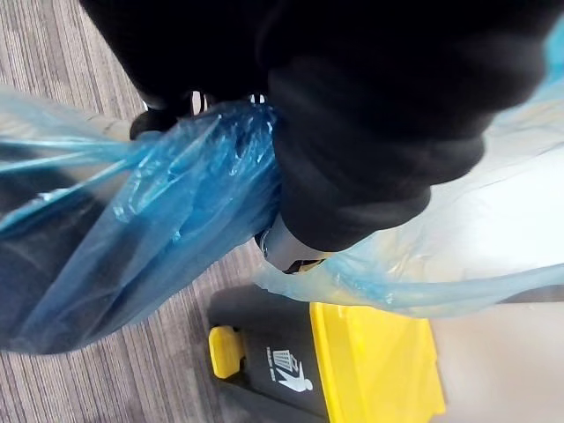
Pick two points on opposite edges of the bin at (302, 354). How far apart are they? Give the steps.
Physical size ≈ 49.1 cm
Endpoints: (211, 354), (435, 354)
Size in pixels = 435 − 211 = 224 px
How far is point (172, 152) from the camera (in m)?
0.089
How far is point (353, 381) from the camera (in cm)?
36.5
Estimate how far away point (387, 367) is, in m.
0.423
